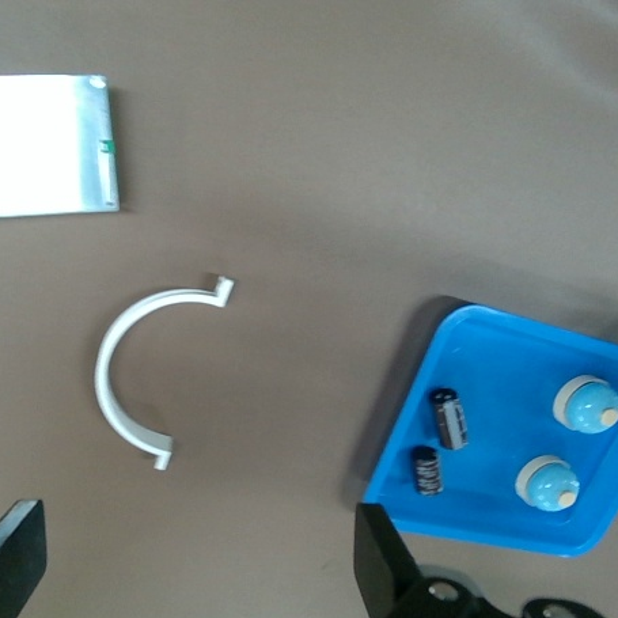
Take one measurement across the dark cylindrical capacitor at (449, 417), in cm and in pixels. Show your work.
Real span ≈ 6.6 cm
Edge pixels: (443, 389), (457, 448)
Apparent span = √((457 - 443)² + (448 - 389)²) = 61 px
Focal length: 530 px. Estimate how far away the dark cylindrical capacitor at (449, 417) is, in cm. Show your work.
Depth = focal length × real span / apparent span = 530 × 6.6 / 61 = 57.3 cm
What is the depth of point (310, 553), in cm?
61.2
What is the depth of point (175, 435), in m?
0.533
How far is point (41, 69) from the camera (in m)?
0.409
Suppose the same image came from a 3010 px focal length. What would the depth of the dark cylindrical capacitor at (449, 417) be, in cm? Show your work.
Depth = focal length × real span / apparent span = 3010 × 6.6 / 61 = 325.7 cm
